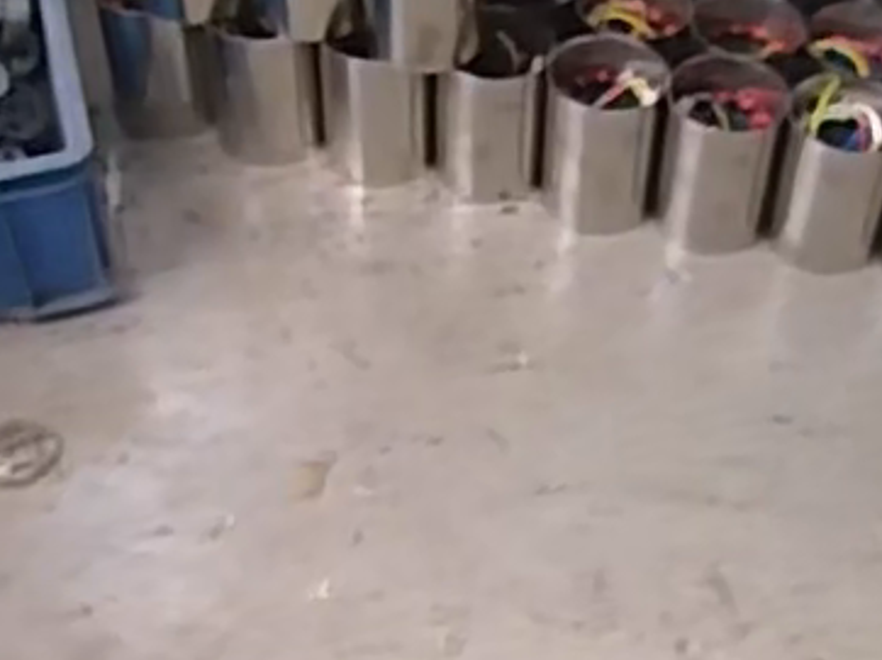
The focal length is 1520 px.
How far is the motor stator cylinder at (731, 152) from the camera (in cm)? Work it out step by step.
Endpoints: (739, 55), (696, 253)
Real size ≈ 15.9 cm
Size in pixels = √((739 − 696)² + (253 − 55)²) = 203 px
Depth = focal length × real size ÷ size in pixels = 1520 × 15.9 ÷ 203 = 119.1 cm
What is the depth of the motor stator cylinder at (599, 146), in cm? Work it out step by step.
Endpoints: (606, 32), (599, 235)
Real size ≈ 16.1 cm
Size in pixels = √((606 − 599)² + (235 − 32)²) = 203 px
Depth = focal length × real size ÷ size in pixels = 1520 × 16.1 ÷ 203 = 120.6 cm
